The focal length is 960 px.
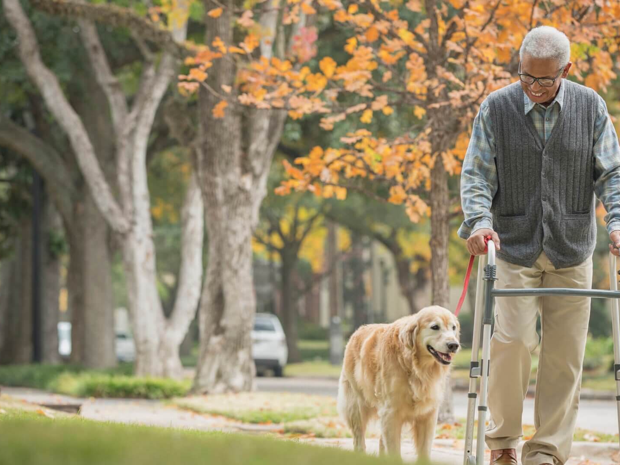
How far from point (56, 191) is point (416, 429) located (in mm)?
15487

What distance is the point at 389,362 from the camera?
6045 millimetres

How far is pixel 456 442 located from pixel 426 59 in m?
4.35

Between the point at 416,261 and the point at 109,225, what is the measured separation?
19965mm

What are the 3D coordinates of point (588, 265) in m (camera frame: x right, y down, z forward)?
(1.57, 0.19, 5.37)

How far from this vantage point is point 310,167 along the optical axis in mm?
10128

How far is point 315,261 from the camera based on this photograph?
5535 centimetres

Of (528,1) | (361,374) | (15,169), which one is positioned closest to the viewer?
(361,374)

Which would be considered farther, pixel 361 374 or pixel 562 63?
pixel 361 374

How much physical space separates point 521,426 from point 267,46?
10.1 metres

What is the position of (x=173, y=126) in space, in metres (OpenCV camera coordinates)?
(-2.20, -1.70, 15.52)

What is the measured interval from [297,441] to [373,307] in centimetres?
4580

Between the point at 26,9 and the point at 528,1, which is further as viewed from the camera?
the point at 26,9

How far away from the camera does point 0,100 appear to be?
842 inches

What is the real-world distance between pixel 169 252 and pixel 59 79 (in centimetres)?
1784

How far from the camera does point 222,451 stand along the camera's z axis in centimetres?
358

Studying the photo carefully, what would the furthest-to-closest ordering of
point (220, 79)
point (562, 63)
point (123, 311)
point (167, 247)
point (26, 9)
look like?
point (123, 311)
point (167, 247)
point (26, 9)
point (220, 79)
point (562, 63)

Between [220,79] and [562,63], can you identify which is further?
[220,79]

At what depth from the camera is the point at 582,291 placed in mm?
4844

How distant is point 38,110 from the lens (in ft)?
71.6

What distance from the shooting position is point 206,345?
14.4 m

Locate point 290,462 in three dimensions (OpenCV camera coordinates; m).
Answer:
(-0.07, 0.82, 3.41)

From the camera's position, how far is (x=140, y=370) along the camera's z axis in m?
17.2
